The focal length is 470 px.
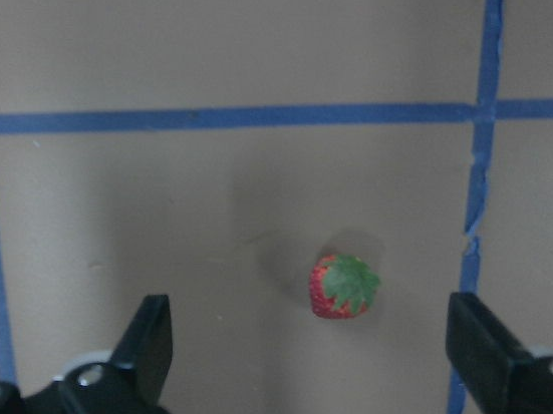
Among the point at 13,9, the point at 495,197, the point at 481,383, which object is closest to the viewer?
the point at 481,383

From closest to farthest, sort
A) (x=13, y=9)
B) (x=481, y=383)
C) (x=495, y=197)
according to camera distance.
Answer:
(x=481, y=383), (x=13, y=9), (x=495, y=197)

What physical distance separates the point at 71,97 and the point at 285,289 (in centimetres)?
13.7

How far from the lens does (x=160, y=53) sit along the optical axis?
21.1 centimetres

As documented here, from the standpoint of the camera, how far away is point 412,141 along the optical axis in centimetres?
22.5

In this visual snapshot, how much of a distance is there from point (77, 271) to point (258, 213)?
0.310 ft

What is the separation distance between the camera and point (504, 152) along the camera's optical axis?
0.228 metres

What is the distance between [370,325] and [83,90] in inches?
7.18

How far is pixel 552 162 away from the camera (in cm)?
23.1

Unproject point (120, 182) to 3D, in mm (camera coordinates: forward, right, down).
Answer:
(224, -74, -12)

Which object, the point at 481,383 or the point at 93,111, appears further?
the point at 93,111

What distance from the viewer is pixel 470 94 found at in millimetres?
221

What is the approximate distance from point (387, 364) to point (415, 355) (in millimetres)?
15

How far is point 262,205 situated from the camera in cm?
22.9

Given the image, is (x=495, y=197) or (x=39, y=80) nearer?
(x=39, y=80)

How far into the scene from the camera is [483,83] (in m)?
0.220

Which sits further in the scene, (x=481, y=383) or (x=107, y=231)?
(x=107, y=231)

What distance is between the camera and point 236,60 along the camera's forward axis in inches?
8.39

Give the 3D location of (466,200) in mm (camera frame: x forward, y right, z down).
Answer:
(233, 94, -3)

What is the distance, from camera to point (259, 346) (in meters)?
0.247

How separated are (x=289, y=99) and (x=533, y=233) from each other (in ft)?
0.462

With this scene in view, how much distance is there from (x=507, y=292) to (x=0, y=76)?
268 millimetres

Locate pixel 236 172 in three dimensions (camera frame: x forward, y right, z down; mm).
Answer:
(225, -19, -16)
